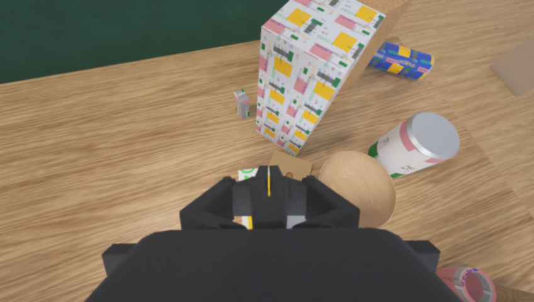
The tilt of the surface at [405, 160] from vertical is 0 deg.
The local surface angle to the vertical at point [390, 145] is 0 deg.
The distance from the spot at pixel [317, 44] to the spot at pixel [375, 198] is 26.7 centimeters.
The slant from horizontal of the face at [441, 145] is 0 deg.
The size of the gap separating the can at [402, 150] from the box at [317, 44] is 10.3 centimeters.
